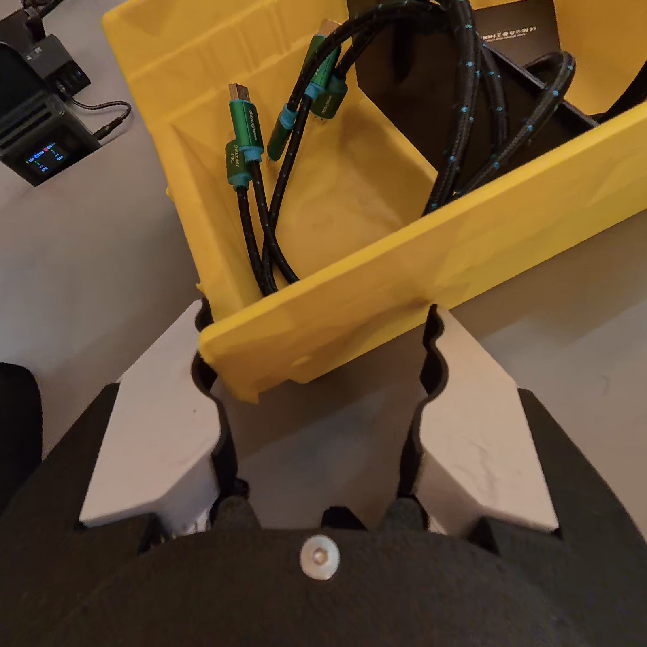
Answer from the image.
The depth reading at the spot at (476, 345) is 104 mm.
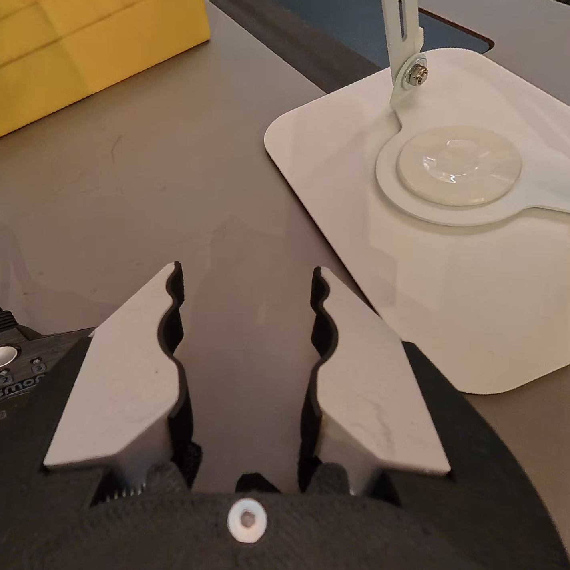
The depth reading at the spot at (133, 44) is 300 mm.
